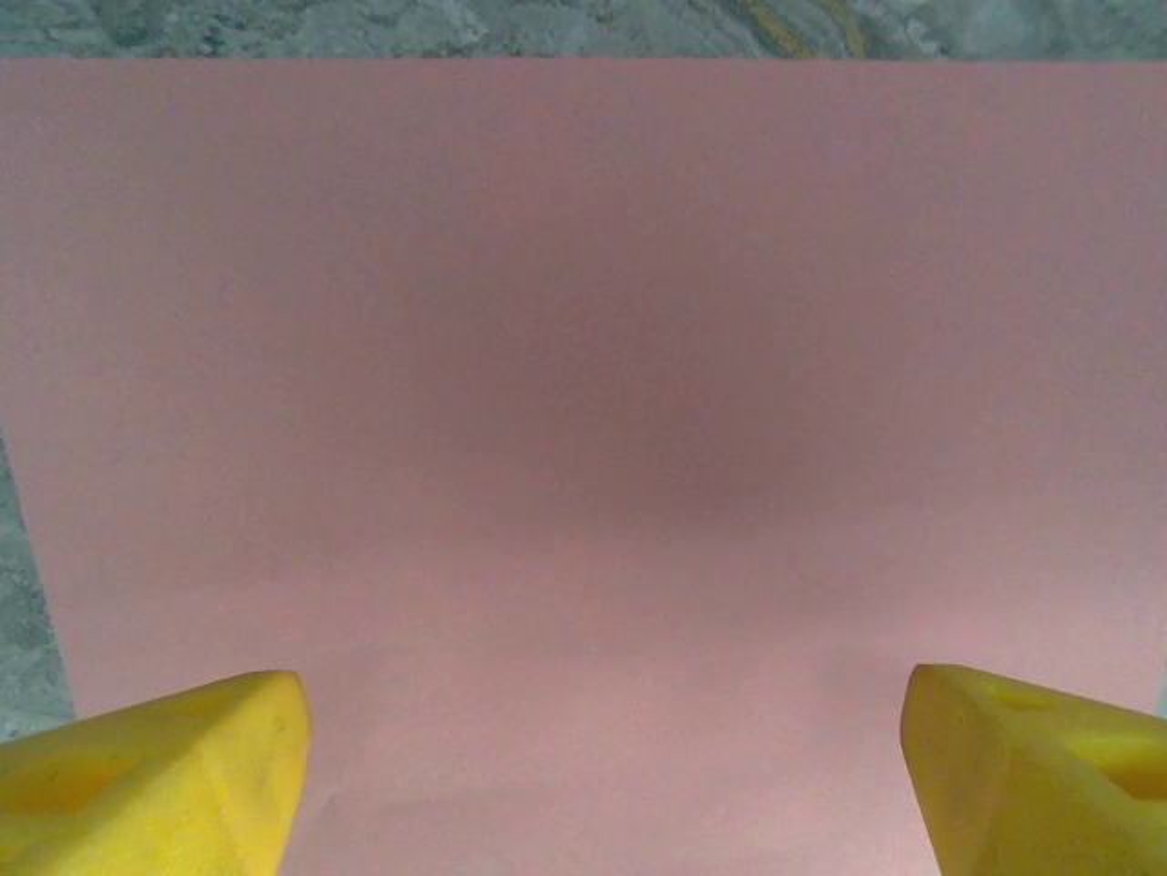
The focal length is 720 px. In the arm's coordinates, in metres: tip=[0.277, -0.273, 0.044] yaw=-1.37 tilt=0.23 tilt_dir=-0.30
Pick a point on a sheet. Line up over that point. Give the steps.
Sheet: pixel (584, 420)
Going straight down, the gripper lands at: (583, 605)
Gap right in the picture ≈ 0.001 m
Gap up in the picture ≈ 0.033 m
Picture right, in the arm's axes = (cos(yaw), sin(yaw)) = (cos(-1.37), sin(-1.37)) = (0.199, -0.980)
Picture up, in the arm's axes = (-sin(yaw), cos(yaw)) = (0.980, 0.199)
Move = gap right × picture right + gap up × picture up = 0.001 × (0.199, -0.980) + 0.033 × (0.980, 0.199) = (0.033, 0.006) m
New position = tip + move = (0.277, -0.273) + (0.033, 0.006) = (0.310, -0.267) m
Length of the move = √(0.033² + 0.006²) = 0.034 m
Already lined up (within 0.02 m)? 0.034 ≥ 0.02, so no
